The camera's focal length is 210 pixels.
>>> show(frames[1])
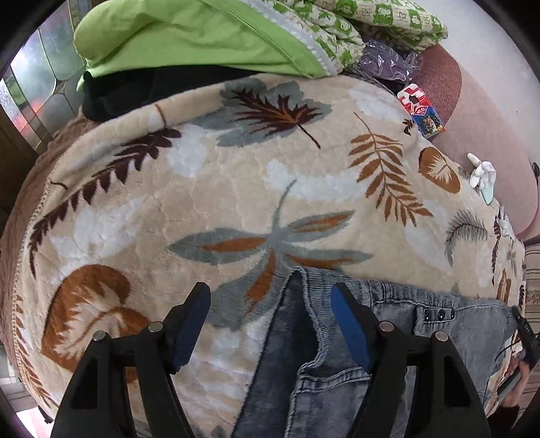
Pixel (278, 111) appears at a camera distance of 225 mm.
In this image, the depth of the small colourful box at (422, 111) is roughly 282 mm.
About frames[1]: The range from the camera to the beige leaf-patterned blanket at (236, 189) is 184 mm.
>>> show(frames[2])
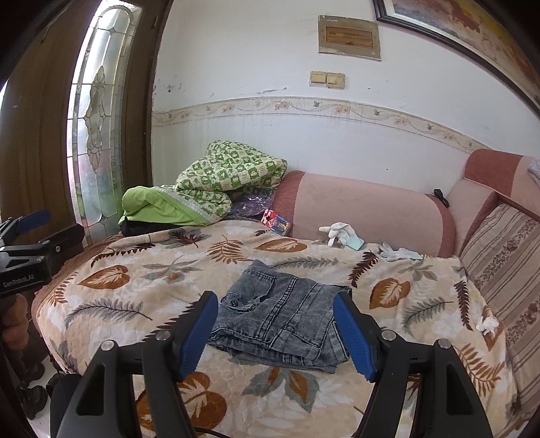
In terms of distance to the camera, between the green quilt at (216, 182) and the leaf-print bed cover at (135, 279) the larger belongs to the green quilt.
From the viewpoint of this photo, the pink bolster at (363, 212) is 713 mm away.
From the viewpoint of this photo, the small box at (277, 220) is 781 mm away.
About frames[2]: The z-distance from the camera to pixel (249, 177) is 770 mm.
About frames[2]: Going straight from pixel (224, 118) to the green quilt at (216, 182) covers 505 mm.
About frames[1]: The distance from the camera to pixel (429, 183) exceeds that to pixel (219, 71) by 66 mm.
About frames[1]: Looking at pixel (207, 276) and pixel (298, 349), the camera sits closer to pixel (298, 349).
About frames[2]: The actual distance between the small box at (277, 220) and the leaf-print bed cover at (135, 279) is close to 534 mm.
